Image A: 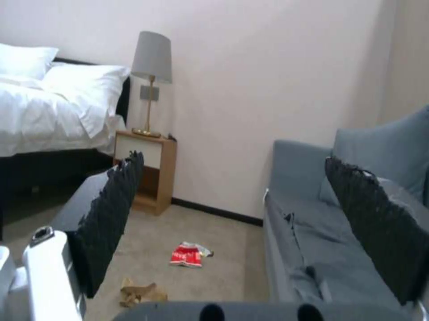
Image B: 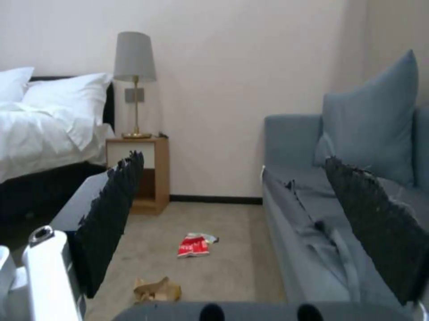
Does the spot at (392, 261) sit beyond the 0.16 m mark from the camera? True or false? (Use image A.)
false
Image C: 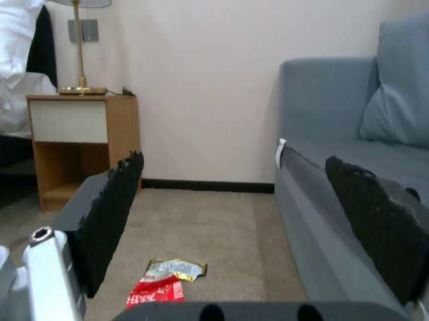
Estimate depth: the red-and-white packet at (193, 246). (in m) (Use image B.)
Approximately 1.20 m.
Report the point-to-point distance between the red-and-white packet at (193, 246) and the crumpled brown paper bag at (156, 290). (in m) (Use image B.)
0.37 m or so.
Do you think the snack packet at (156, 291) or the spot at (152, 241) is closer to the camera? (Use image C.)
The closer one is the snack packet at (156, 291).
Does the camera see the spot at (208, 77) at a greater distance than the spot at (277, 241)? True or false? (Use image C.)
true
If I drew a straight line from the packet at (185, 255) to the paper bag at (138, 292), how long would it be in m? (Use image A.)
Approximately 0.38 m.
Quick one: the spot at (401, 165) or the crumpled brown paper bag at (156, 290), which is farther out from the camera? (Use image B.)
The spot at (401, 165) is further.
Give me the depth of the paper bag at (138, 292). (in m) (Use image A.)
The camera is 0.84 m from the paper bag at (138, 292).
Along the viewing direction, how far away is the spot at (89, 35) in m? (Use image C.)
It's 1.29 m away.
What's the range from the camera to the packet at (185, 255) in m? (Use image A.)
It's roughly 1.19 m from the lens.
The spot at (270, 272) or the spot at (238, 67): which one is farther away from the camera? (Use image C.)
The more distant is the spot at (238, 67).
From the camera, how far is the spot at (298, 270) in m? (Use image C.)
Roughly 0.70 m.
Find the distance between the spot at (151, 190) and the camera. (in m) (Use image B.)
1.82 m or so.
